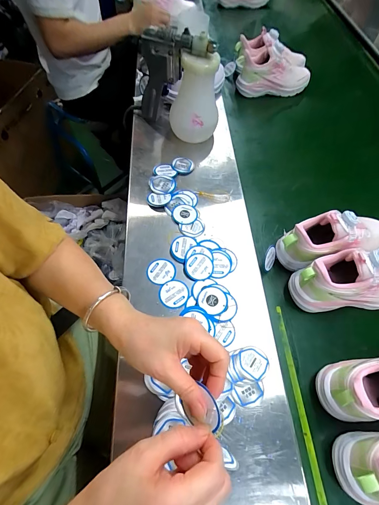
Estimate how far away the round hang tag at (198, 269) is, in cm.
46.7
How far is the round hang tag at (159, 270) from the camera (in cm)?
46.3
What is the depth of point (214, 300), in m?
0.44
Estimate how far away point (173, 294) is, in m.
0.44
